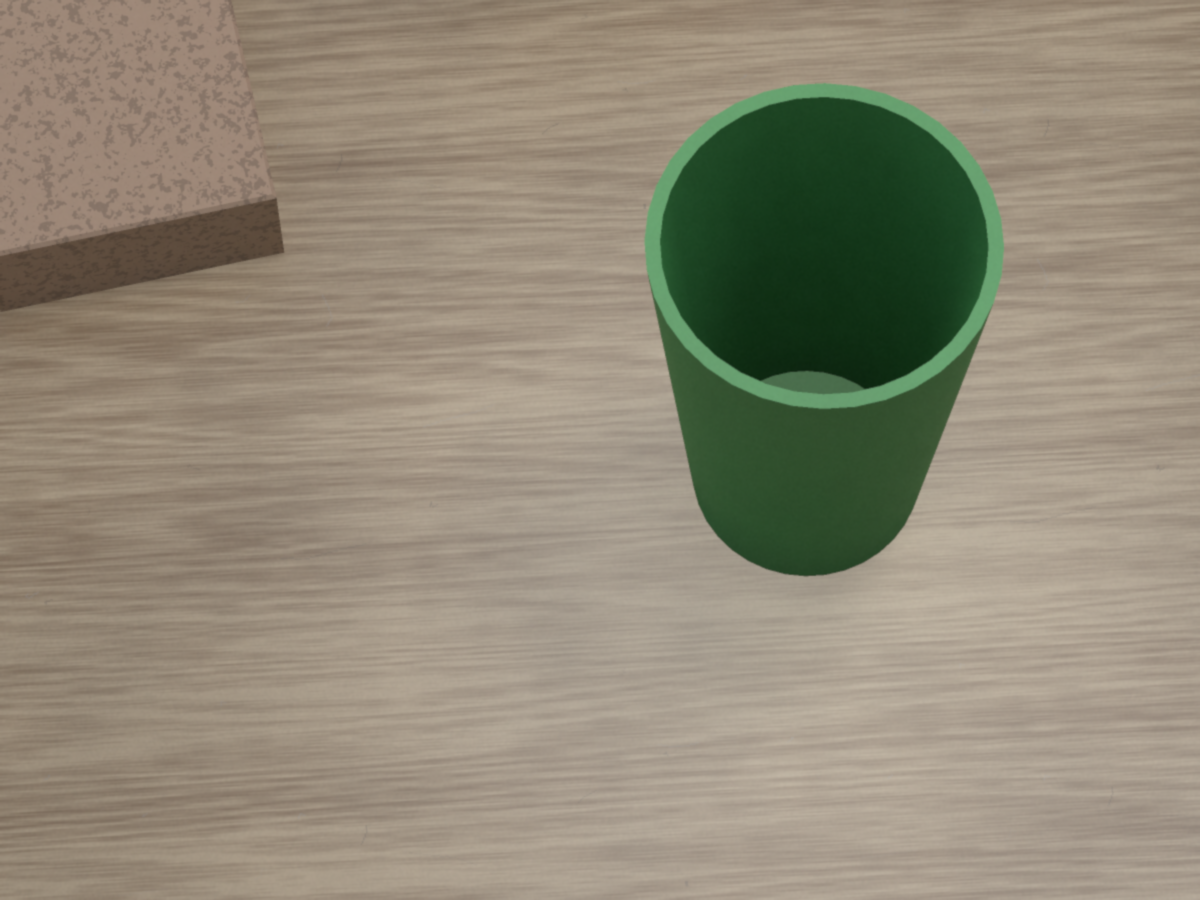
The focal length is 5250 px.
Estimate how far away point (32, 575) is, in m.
1.110
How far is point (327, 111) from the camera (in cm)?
115.3
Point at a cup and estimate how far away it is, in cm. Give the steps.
Location: (818, 299)
Edge pixels: (666, 360), (997, 289)
Apparent span = √((997 − 666)² + (360 − 289)²) = 339 px
Real span ≈ 6.7 cm
Distance from the camera = focal length × real span ÷ apparent span = 5250 × 6.7 ÷ 339 = 103.8 cm
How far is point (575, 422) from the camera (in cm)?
112.4
